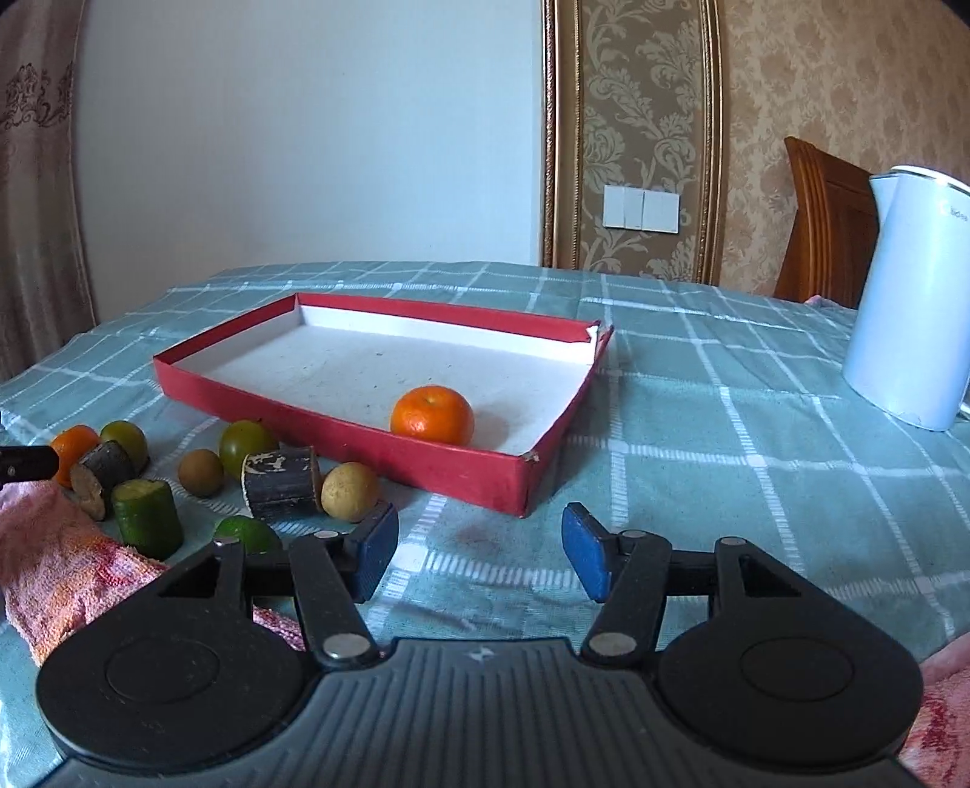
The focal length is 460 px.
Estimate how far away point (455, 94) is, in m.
0.798
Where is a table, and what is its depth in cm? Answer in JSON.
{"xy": [728, 484], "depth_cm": 22.4}
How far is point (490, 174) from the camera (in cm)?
88.7
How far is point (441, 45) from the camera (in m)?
0.740
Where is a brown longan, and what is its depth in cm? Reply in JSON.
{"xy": [201, 471], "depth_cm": 20.6}
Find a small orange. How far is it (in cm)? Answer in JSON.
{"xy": [432, 413], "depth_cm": 23.1}
